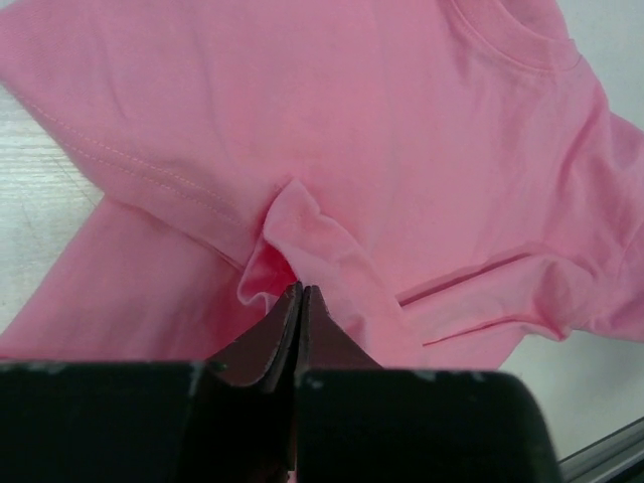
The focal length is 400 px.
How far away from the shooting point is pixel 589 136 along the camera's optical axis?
0.929 ft

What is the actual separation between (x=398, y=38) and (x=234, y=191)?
129mm

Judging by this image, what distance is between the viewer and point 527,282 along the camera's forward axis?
0.27 m

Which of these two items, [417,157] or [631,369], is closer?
[417,157]

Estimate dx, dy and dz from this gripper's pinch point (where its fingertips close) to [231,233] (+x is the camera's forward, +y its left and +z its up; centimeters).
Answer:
(3.0, 3.5, 2.3)

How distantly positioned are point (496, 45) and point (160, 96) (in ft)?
0.64

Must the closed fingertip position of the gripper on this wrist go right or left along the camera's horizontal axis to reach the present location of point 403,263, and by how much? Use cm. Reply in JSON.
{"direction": "right", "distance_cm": 5.4}

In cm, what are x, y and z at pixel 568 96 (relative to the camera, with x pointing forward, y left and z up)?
(26.4, -16.8, 10.1)

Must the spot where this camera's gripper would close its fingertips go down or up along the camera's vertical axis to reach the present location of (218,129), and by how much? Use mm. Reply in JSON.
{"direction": "up", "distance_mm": 68}

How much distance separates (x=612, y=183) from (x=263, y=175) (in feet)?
0.86

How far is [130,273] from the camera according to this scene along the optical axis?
0.17 meters

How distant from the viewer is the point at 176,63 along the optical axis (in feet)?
0.54

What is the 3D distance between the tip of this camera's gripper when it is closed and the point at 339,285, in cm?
4.4

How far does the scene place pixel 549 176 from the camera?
28.1 centimetres

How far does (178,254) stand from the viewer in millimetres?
176

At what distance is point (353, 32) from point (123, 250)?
0.504ft

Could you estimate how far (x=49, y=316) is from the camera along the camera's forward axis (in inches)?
6.12

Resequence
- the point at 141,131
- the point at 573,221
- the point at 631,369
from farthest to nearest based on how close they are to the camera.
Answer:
the point at 631,369 → the point at 573,221 → the point at 141,131

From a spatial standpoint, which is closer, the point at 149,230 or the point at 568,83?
the point at 149,230

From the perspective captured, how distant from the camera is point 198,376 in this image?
3.3 centimetres

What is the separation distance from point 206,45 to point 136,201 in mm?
74

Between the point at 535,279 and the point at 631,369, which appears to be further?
the point at 631,369

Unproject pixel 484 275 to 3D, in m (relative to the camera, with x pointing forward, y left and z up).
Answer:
(0.261, -0.109, -0.019)

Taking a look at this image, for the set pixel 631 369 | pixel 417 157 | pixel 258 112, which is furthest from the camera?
pixel 631 369

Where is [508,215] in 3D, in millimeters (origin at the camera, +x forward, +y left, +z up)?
(268, -129, 21)

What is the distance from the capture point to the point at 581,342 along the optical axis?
33.3cm

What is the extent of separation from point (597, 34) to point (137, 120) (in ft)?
1.10
